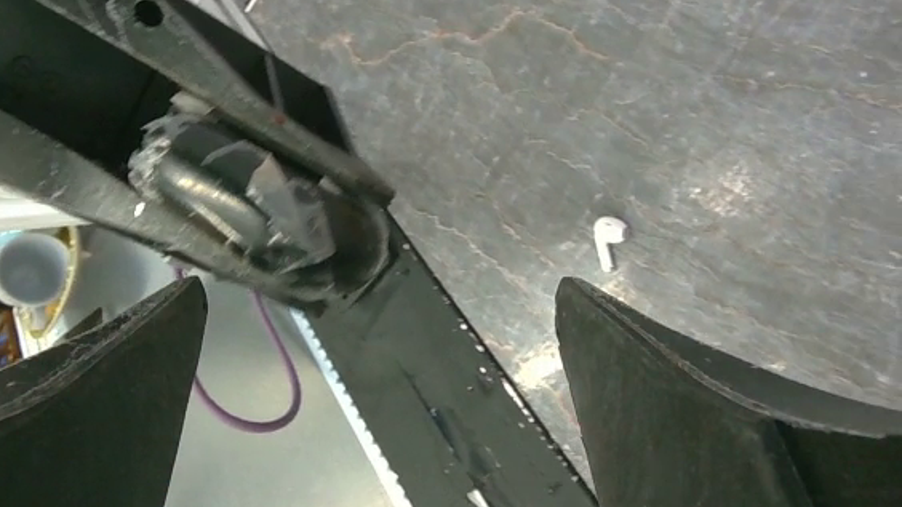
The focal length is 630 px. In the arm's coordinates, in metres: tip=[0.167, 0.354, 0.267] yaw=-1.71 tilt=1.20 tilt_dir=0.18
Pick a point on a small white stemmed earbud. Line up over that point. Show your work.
Small white stemmed earbud: pixel (608, 229)
Going straight down, the gripper lands at: (379, 293)
Gap right in the image ~ -0.029 m (measured in the arm's xy plane; from this camera angle, the point appears right of the landing spot)
Gap up in the image ~ 0.053 m
Image right, in the arm's axes = (cos(yaw), sin(yaw)) = (cos(-1.71), sin(-1.71)) = (-0.139, -0.990)
Image up, in the arm's axes = (-sin(yaw), cos(yaw)) = (0.990, -0.139)
Move = gap right * image right + gap up * image up = -0.029 * (-0.139, -0.990) + 0.053 * (0.990, -0.139) = (0.057, 0.021) m
Target = tip + move = (0.167, 0.354) + (0.057, 0.021) = (0.224, 0.375) m
Length of the move = sqrt(0.057**2 + 0.021**2) = 0.061 m
Lined up before the move (within 0.02 m)? 0.061 >= 0.02, so no
